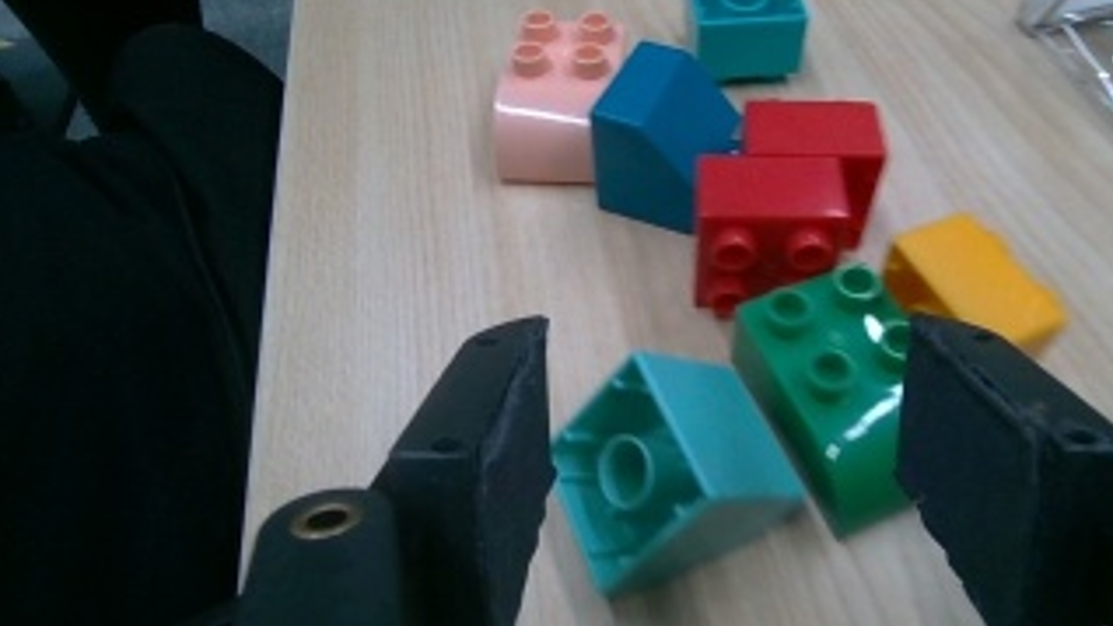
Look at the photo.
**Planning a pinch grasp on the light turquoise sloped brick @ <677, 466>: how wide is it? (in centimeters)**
4.1

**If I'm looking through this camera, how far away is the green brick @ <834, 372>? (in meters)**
0.148

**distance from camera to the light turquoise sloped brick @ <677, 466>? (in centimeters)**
13.2

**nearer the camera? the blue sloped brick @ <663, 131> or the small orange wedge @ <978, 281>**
small orange wedge

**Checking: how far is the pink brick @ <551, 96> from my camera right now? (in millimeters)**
197

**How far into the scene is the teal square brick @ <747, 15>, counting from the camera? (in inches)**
8.6

